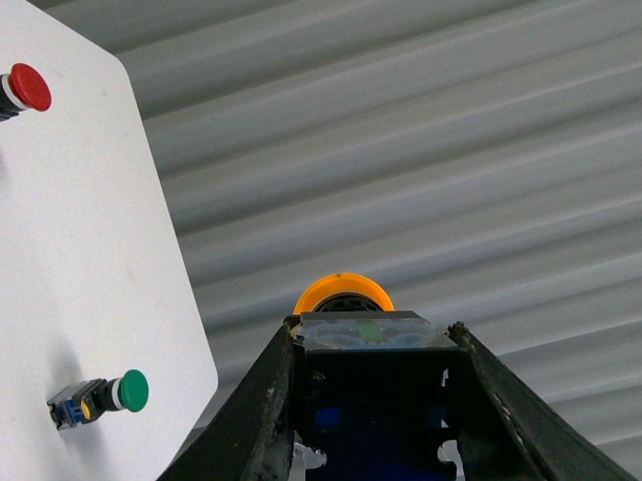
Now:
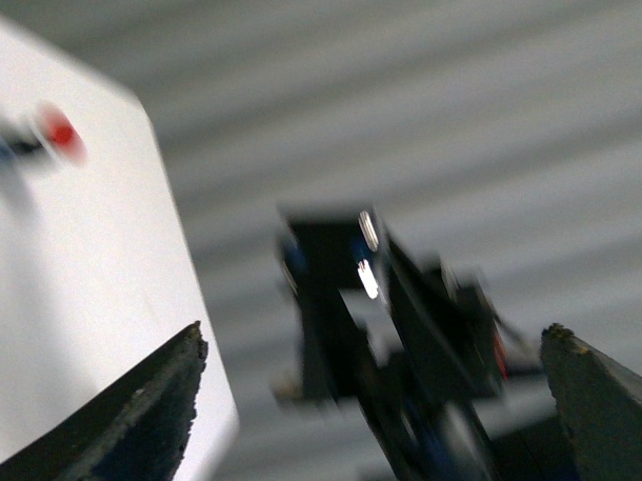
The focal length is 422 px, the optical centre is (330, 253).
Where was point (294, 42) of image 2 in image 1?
out of view
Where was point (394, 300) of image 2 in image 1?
moved
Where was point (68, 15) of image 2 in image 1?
out of view
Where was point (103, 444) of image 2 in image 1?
on the gripper
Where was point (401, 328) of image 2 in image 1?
moved
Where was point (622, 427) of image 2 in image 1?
on the gripper
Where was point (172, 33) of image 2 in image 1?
out of view
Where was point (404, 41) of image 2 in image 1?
out of view
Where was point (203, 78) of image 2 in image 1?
out of view
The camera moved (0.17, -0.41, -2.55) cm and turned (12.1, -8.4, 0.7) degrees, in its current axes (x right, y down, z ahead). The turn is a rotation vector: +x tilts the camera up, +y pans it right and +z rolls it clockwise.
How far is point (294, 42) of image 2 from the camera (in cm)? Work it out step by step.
Same point in image 1: out of view, so can't triangulate
Estimated depth ≈ 88.6 cm
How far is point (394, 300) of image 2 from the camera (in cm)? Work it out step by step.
Same point in image 1: it moved, so can't triangulate
Estimated depth ≈ 19.9 cm
